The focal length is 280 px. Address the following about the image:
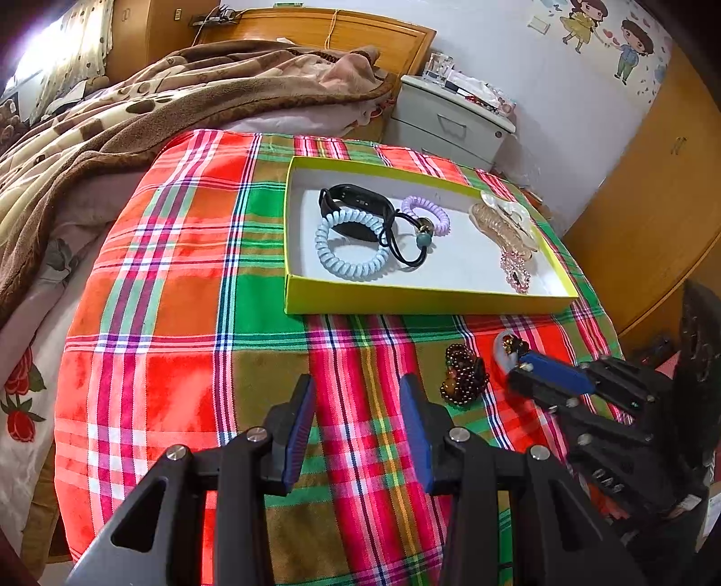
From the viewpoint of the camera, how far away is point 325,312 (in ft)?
0.55

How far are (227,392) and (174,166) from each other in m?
0.26

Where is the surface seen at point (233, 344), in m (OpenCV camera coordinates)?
(-0.068, 0.019, 0.142)

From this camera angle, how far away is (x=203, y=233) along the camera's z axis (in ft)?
0.60

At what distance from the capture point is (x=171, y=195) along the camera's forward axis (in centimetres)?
19.2

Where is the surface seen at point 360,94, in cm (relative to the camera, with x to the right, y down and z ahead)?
(1.0, -55.5, 55.6)

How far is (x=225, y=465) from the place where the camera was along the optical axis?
61mm

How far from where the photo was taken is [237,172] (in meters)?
0.23

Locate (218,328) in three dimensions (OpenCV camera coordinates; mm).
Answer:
(-79, 11, 145)

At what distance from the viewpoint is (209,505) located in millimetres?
96

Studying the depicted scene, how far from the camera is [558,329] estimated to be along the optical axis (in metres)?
0.23

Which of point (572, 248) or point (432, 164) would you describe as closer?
point (432, 164)

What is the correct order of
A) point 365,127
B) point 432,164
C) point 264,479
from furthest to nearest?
point 365,127
point 432,164
point 264,479

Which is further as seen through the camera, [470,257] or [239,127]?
[239,127]

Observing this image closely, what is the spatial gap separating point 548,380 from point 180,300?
233 millimetres

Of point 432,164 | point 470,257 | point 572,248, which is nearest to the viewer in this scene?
point 470,257

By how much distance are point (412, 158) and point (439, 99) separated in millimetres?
592

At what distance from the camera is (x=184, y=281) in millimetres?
155

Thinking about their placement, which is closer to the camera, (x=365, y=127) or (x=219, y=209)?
(x=219, y=209)

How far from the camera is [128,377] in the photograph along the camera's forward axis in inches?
4.39

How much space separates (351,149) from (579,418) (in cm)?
35.6

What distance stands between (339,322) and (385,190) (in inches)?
6.36

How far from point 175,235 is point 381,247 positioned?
0.520 feet
